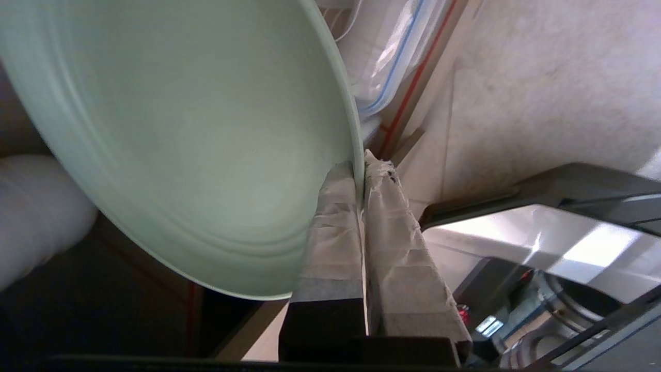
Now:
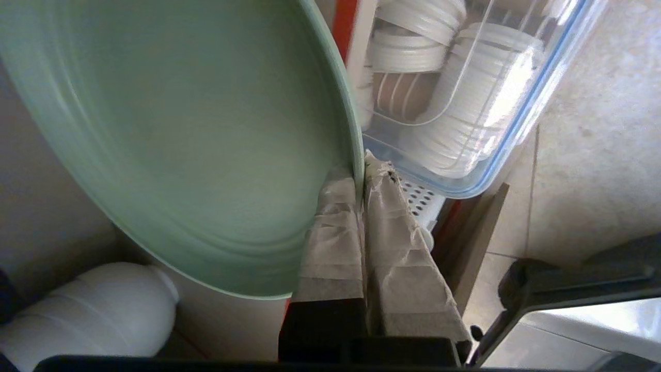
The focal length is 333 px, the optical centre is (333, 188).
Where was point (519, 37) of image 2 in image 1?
out of view
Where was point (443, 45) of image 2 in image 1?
out of view
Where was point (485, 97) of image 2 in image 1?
[385, 21]
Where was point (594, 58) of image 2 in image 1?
[497, 19]
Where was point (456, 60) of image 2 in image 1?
out of view
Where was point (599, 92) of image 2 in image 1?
[500, 51]
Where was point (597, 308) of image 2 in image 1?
[477, 222]
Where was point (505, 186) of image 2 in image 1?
[420, 131]
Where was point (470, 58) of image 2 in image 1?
out of view
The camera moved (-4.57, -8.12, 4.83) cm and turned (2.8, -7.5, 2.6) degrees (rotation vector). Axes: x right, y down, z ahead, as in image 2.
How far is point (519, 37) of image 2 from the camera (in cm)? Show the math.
Match in image 1: out of view, so can't triangulate
Depth by eye ≈ 26.8 cm
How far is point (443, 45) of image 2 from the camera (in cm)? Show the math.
Match in image 1: out of view, so can't triangulate
Depth by eye ≈ 31.7 cm
